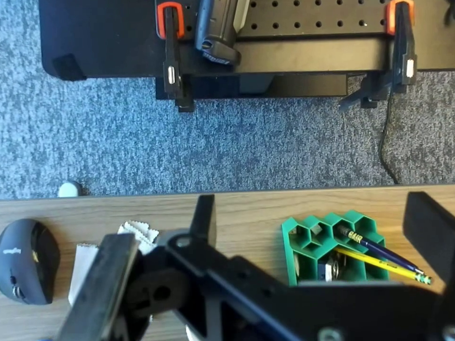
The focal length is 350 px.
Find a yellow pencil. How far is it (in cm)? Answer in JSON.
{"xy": [423, 278], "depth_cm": 31.8}
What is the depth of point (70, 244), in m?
0.436
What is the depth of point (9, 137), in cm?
112.9
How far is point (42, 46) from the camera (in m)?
0.410
